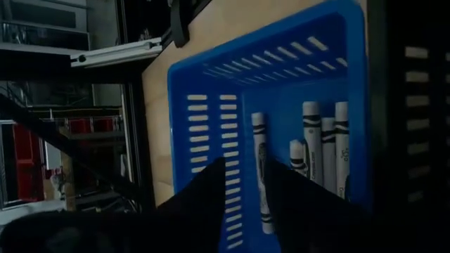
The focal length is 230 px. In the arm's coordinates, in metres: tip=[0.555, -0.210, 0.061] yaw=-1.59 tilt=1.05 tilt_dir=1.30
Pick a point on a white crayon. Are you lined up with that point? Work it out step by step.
White crayon: pixel (258, 123)
Spot straight below the gripper: (305, 157)
Gap right in the image ≈ -0.043 m
Gap up in the image ≈ 0.015 m
Image right, in the arm's axes = (cos(yaw), sin(yaw)) = (cos(-1.59), sin(-1.59)) = (-0.019, -1.000)
Image up, in the arm's axes = (-sin(yaw), cos(yaw)) = (1.000, -0.019)
Move = gap right × image right + gap up × image up = -0.043 × (-0.019, -1.000) + 0.015 × (1.000, -0.019) = (0.016, 0.043) m
New position = tip + move = (0.555, -0.210) + (0.016, 0.043) = (0.571, -0.167) m
Length of the move = √(0.016² + 0.043²) = 0.046 m
Lined up (within 0.02 m)? 0.046 ≥ 0.02, so no
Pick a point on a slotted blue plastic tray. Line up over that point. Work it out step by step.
Slotted blue plastic tray: pixel (294, 63)
Spot straight below the gripper: (305, 157)
Gap right in the image ≈ 0.004 m
Gap up in the image ≈ 0.050 m
Image right, in the arm's axes = (cos(yaw), sin(yaw)) = (cos(-1.59), sin(-1.59)) = (-0.019, -1.000)
Image up, in the arm's axes = (-sin(yaw), cos(yaw)) = (1.000, -0.019)
Move = gap right × image right + gap up × image up = 0.004 × (-0.019, -1.000) + 0.050 × (1.000, -0.019) = (0.050, -0.005) m
New position = tip + move = (0.555, -0.210) + (0.050, -0.005) = (0.605, -0.215) m
Length of the move = √(0.050² + (-0.005)²) = 0.050 m
Lined up already (within 0.02 m)? 0.050 ≥ 0.02, so no
